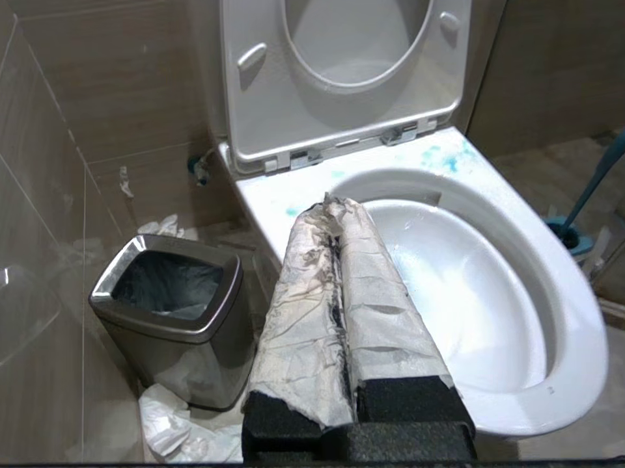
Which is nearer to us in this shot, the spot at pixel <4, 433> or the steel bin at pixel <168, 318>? spot at pixel <4, 433>
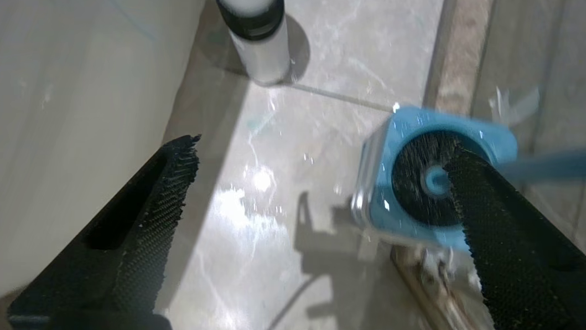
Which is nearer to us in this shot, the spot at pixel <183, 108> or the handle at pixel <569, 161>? handle at pixel <569, 161>
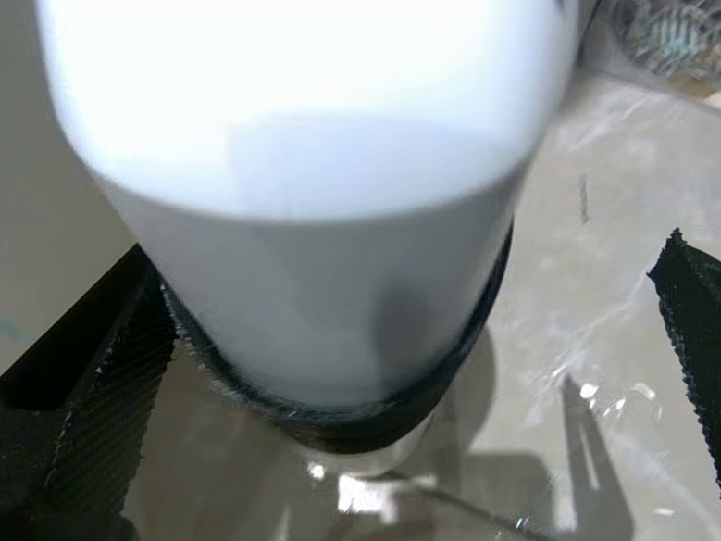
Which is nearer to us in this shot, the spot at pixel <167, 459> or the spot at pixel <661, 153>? spot at pixel <167, 459>
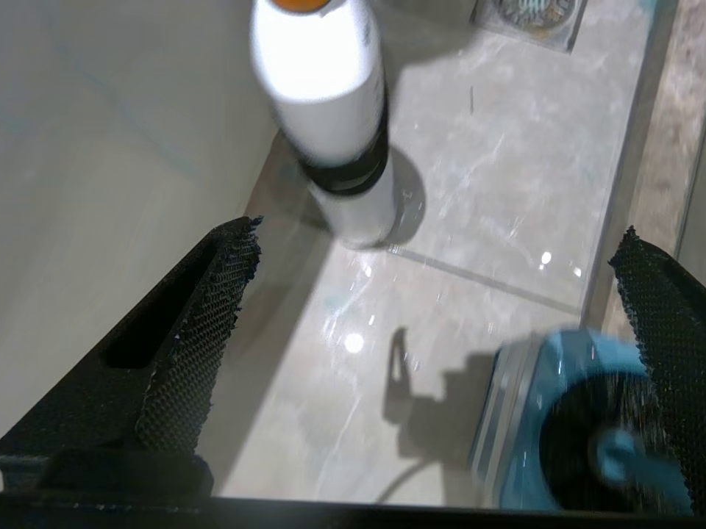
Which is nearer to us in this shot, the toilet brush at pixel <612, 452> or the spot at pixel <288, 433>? toilet brush at pixel <612, 452>
